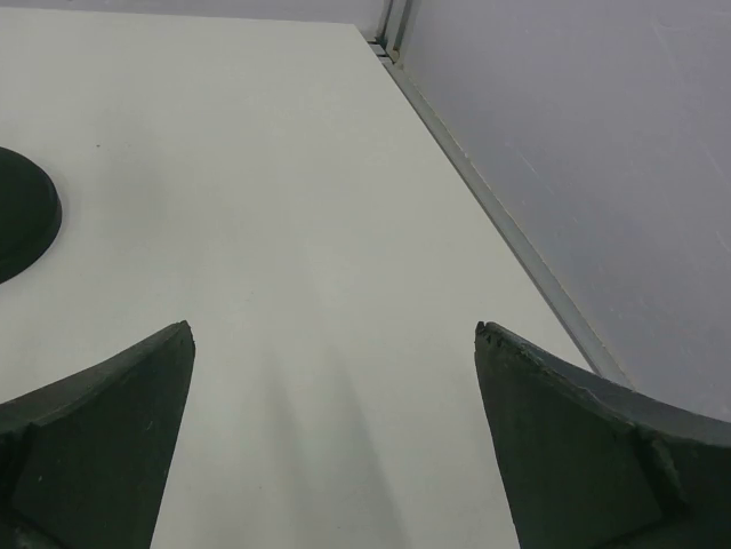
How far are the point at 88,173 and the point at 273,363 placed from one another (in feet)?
0.60

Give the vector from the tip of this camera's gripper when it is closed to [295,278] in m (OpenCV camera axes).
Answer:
(-0.032, -0.015, 0.145)

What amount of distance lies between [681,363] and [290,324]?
9.53 inches

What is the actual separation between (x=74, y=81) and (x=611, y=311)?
0.44 metres

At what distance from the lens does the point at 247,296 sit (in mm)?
277

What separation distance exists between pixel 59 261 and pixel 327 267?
0.497 ft

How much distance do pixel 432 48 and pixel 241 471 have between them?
1.450 feet

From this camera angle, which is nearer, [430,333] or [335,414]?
[335,414]

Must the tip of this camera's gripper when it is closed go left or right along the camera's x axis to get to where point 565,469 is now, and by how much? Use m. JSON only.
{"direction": "right", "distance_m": 0.047}

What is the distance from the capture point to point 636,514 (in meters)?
0.07

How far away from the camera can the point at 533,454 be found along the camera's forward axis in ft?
0.35

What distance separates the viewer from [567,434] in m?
0.09

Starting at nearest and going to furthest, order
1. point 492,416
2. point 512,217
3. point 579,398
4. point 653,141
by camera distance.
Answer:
point 579,398 → point 492,416 → point 653,141 → point 512,217

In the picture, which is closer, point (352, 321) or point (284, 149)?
point (352, 321)

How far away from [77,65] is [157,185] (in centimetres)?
16.1

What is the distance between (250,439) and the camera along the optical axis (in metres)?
0.23

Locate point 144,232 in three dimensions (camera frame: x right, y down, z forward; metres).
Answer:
(-0.133, -0.025, 0.290)

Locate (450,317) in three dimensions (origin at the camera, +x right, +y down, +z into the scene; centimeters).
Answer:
(5.1, 2.6, 30.2)

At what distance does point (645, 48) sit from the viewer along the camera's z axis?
1.007 feet

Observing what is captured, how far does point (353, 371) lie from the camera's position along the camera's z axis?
262 mm

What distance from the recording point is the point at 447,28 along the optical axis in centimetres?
47.6

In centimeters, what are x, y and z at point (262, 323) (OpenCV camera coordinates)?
(-5.7, 2.7, 26.8)

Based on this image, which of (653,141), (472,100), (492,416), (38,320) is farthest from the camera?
(472,100)

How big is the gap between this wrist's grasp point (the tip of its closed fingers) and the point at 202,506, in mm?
112

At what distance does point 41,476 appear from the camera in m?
0.07

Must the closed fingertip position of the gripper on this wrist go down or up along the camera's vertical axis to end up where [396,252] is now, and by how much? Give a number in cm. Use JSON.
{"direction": "up", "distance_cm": 3.2}

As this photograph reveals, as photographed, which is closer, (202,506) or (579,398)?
(579,398)
